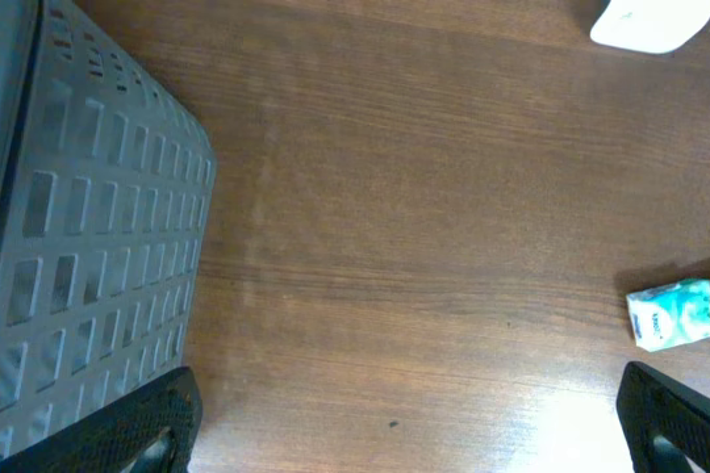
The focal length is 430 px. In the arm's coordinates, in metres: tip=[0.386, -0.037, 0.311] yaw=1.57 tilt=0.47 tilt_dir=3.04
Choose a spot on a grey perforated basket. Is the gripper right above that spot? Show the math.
Grey perforated basket: pixel (105, 159)
Where the gripper would land: (395, 275)
Gap right in the image ≈ -0.150 m
Gap up in the image ≈ 0.074 m
Image right, in the arm's axes = (cos(yaw), sin(yaw)) = (cos(1.57), sin(1.57)) = (0.001, 1.000)
Image up, in the arm's axes = (-sin(yaw), cos(yaw)) = (-1.000, 0.001)
Move = gap right * image right + gap up * image up = -0.150 * (0.001, 1.000) + 0.074 * (-1.000, 0.001) = (-0.074, -0.150) m
Goal = tip + move = (0.386, -0.037) + (-0.074, -0.150) = (0.312, -0.187) m
Distance to move = sqrt((-0.074)^2 + (-0.150)^2) = 0.167 m
Lined up (within 0.02 m)? 0.167 >= 0.02, so no
